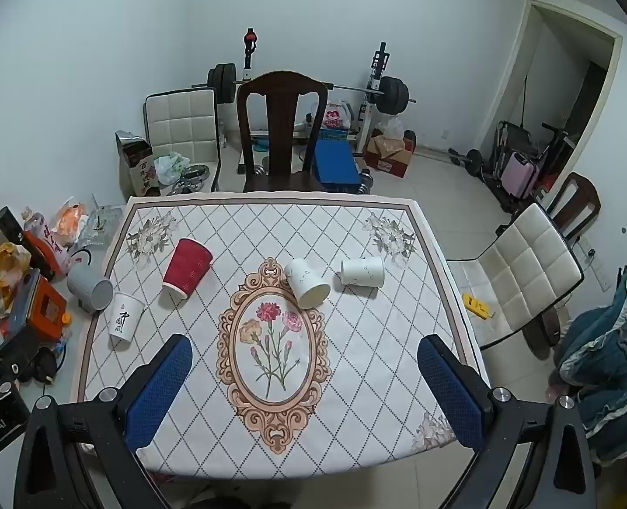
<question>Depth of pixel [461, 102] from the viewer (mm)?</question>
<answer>about 2098 mm</answer>
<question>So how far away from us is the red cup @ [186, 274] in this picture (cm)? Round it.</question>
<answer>about 48 cm</answer>
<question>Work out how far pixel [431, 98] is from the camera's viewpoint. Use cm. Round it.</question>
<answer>about 209 cm</answer>
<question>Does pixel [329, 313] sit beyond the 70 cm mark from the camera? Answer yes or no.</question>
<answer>no</answer>
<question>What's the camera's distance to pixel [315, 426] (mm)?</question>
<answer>about 393 mm</answer>
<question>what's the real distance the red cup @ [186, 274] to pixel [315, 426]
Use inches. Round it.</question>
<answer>about 15 in</answer>
